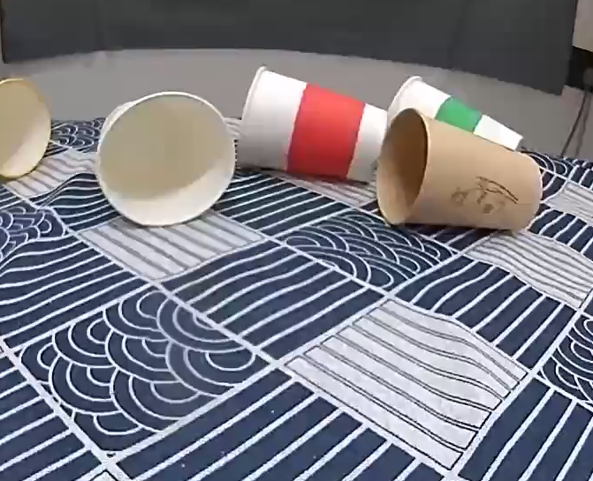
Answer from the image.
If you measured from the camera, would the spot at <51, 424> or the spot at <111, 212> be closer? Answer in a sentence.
The closer one is the spot at <51, 424>.

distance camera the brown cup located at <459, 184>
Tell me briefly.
Around 11.4 inches.

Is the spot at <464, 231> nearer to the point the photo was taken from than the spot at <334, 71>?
Yes

